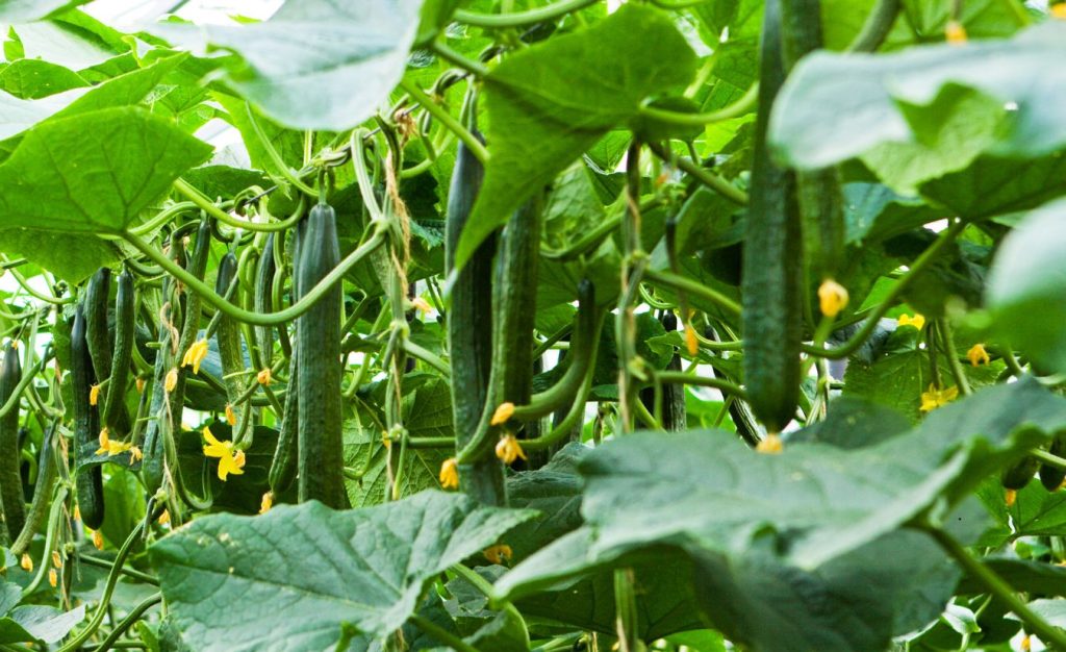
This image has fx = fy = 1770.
Operator: Across, is the plant stem near column 708, row 117 bigger than 0.02 m?
Robot: no
Operator: What's the end-to-end length of the hanging cucumber near column 471, row 330?
Robot: Around 0.30 m, longest side.
Operator: If I'm looking through this camera, how far away is the green stem near column 254, row 315?
Robot: Looks like 1.69 m.
